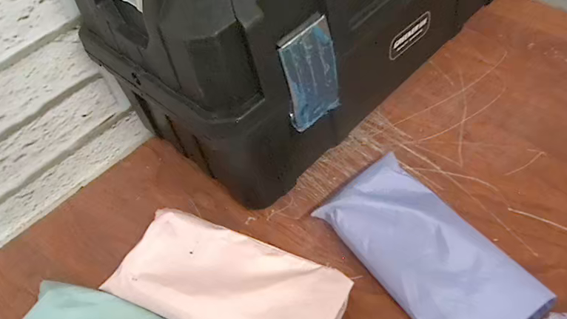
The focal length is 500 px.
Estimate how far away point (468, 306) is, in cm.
33.0
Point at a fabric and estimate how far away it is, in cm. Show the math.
Position in the image: (466, 294)
Edge pixels: (392, 296), (471, 225)
Span in pixels = √((471 − 392)² + (296 − 225)²) = 106 px
Actual span ≈ 7.5 cm
Depth = focal length × actual span ÷ span in pixels = 500 × 7.5 ÷ 106 = 35.4 cm
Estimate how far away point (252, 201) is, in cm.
42.5
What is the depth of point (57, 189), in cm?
49.4
